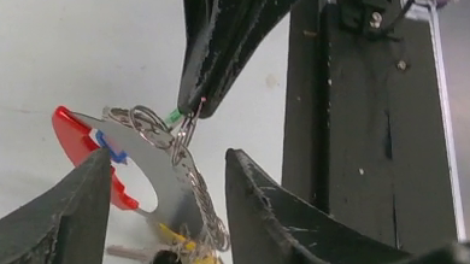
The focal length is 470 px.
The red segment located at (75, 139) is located 104 millimetres from the end effector's fingertips.
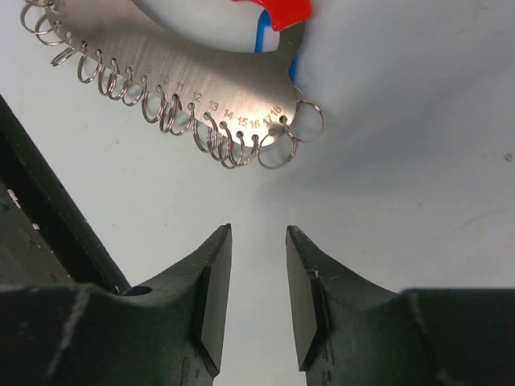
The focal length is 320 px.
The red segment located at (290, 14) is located 107 millimetres from the end effector's fingertips.
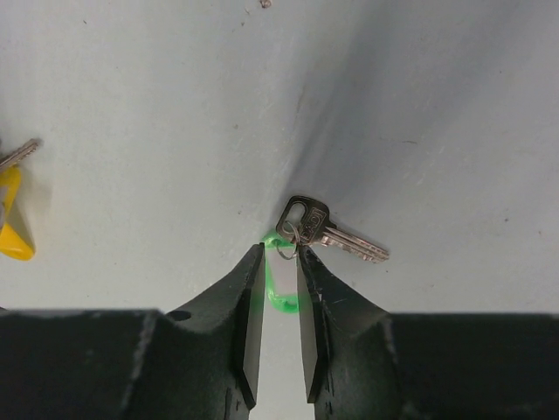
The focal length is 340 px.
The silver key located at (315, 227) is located 20 millimetres from the end effector's fingertips.
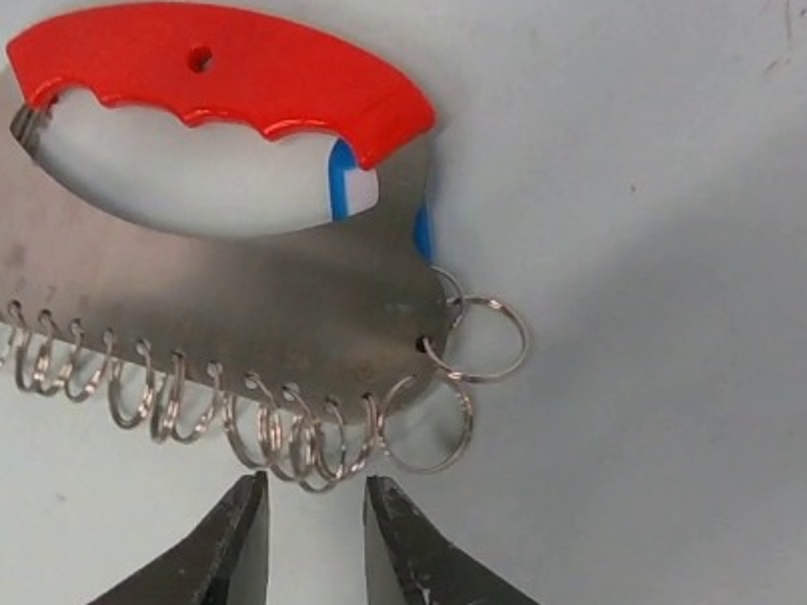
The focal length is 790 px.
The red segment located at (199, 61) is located 120 millimetres from the end effector's fingertips.
